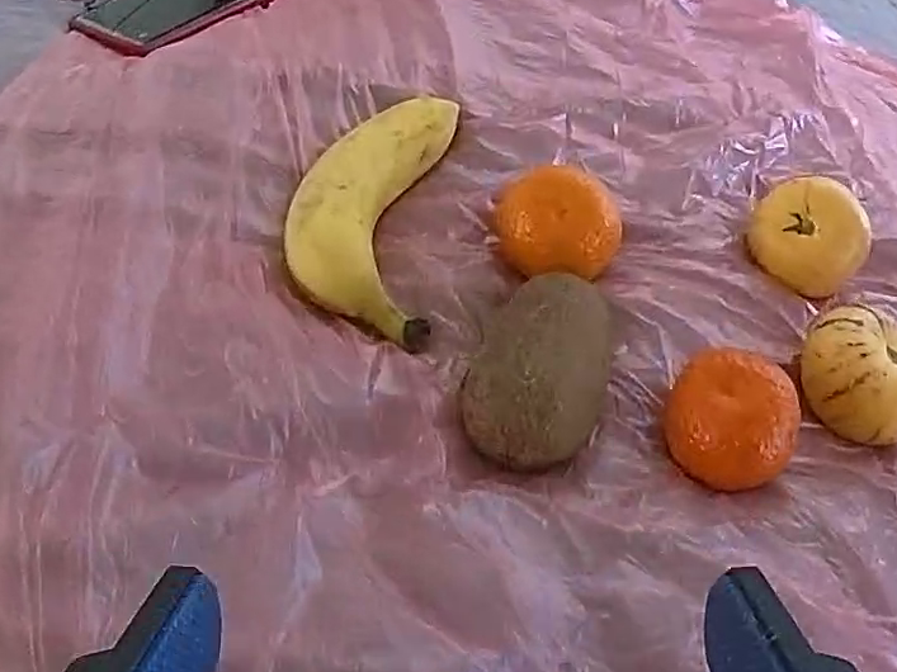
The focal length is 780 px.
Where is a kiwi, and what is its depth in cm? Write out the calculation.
Location: (532, 394)
Edges: (480, 349), (604, 396)
Apparent size = √((604 - 480)² + (396 - 349)²) = 133 px
Real size ≈ 4.1 cm
Depth = focal length · real size / apparent size = 780 · 4.1 / 133 = 24.0 cm
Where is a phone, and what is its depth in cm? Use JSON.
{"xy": [159, 12], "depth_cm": 38.4}
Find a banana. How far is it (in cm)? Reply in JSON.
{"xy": [385, 155], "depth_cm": 28.5}
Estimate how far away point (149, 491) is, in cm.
19.9
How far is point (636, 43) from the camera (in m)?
0.37
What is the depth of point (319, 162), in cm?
28.0
